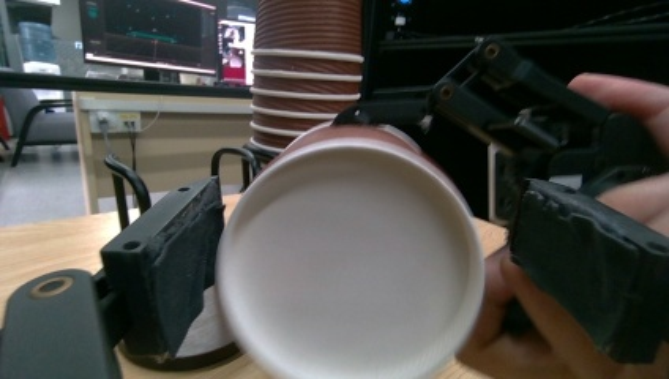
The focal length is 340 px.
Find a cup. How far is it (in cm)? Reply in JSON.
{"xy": [349, 262], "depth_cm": 7.3}
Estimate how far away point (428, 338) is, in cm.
7.2
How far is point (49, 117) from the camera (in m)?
2.919
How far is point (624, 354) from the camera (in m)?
0.074
